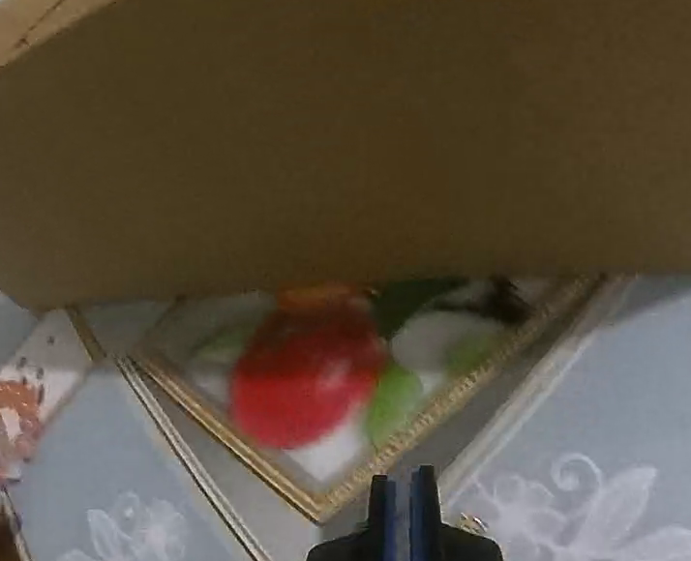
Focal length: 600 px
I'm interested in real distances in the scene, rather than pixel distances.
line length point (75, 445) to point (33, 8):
23 centimetres
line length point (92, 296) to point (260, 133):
14 centimetres
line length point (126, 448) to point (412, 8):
16 centimetres
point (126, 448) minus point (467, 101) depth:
8 centimetres
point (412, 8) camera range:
10 centimetres
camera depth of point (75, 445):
20 centimetres
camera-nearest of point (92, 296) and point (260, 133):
point (260, 133)
